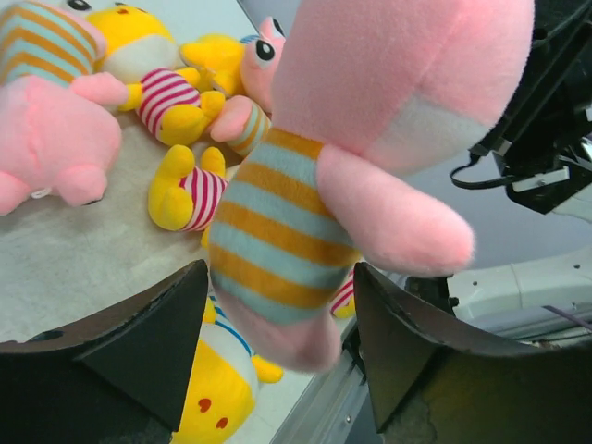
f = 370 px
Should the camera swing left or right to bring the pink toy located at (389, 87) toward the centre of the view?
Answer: Right.
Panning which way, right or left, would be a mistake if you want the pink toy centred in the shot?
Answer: Left.
